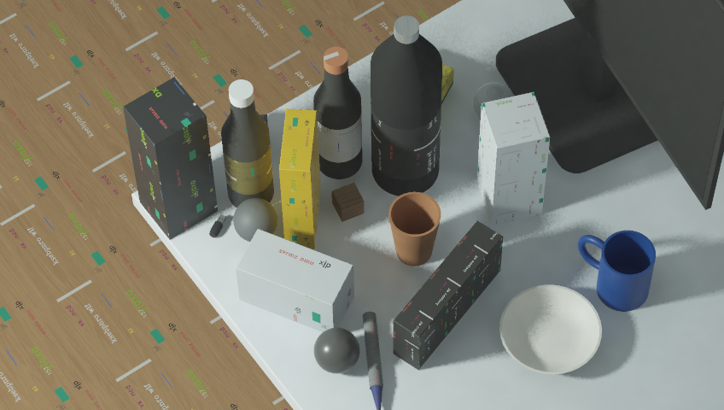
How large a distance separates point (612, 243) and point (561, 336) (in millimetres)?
133

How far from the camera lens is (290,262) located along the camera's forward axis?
9.193 ft

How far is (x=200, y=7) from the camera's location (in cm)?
401.0

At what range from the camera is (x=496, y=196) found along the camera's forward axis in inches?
112.67

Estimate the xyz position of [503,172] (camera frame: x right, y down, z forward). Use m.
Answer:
(0.175, -0.041, 2.818)

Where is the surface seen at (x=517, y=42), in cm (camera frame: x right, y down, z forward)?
(20.9, -21.9, 306.1)

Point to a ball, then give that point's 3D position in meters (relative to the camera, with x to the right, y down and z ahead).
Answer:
[336, 350], at (-0.031, 0.177, 2.766)

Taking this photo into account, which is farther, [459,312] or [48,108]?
[48,108]

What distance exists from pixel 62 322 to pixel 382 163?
3.145 feet

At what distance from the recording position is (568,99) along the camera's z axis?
3011 mm

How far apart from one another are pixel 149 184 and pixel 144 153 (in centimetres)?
7.3

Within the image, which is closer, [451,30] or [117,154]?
[451,30]

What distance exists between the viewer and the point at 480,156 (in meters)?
2.892

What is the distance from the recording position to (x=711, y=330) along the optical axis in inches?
111.67

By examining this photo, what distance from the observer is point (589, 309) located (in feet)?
9.280

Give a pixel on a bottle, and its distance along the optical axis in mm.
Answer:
[405,110], 2778 mm

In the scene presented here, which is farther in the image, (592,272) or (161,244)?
(161,244)

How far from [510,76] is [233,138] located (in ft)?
1.406

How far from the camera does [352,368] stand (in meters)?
2.813
